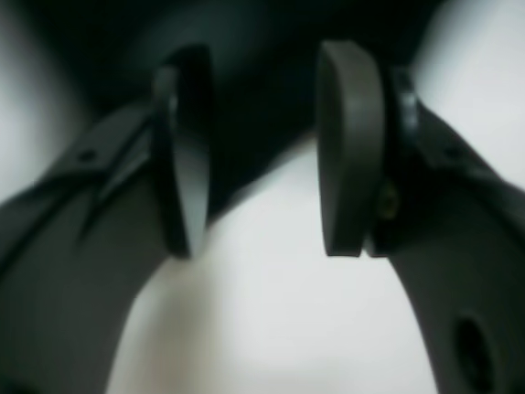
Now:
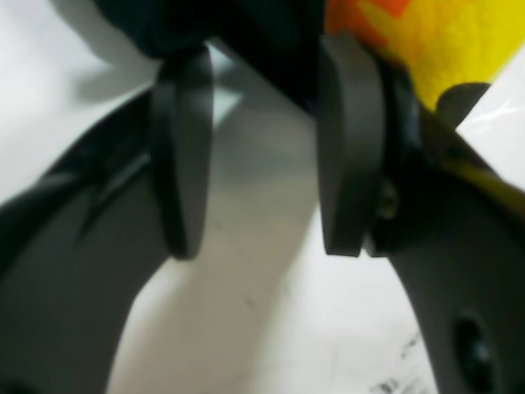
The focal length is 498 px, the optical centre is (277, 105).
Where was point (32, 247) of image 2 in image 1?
on the gripper
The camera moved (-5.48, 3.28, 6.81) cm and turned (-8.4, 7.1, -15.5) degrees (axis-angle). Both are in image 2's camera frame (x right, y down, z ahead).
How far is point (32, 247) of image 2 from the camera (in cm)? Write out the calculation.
Match in image 1: it moves with the camera, so can't triangulate
Depth by eye ≈ 6.2 cm
